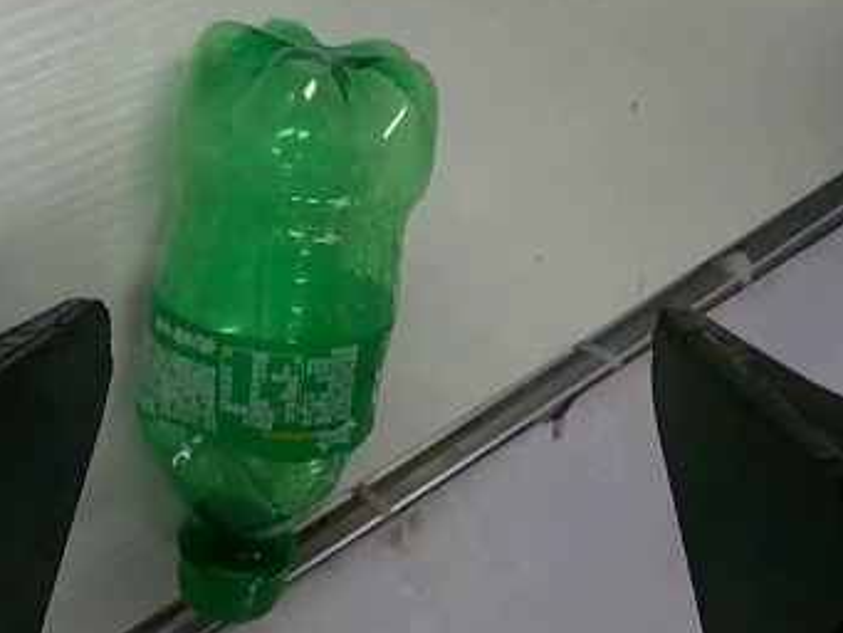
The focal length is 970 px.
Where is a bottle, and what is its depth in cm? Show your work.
Location: (307, 142)
Edges: (154, 306), (387, 339)
Size in the image = sqrt((387 - 154)**2 + (339 - 306)**2) = 235 px
Physical size ~ 5.6 cm
Depth = focal length * physical size / size in the image = 970 * 5.6 / 235 = 23.1 cm
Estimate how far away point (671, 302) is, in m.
0.351
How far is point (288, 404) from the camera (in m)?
0.223
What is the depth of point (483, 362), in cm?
31.7
